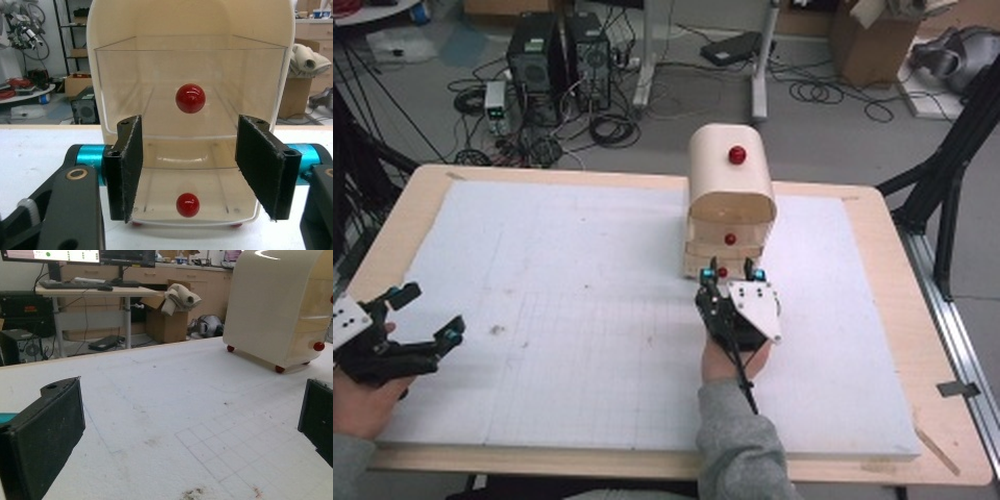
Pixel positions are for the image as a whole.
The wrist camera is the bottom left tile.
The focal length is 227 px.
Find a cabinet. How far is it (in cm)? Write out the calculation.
Location: (281, 308)
Opposite edges: (229, 298), (332, 314)
Apparent span = √((332 - 229)² + (314 - 298)²) = 104 px
Real span ≈ 19.0 cm
Depth = focal length × real span / apparent span = 227 × 19.0 / 104 = 41.5 cm
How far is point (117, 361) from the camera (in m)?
0.428
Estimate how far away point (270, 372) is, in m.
0.430
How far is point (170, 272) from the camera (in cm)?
285.9
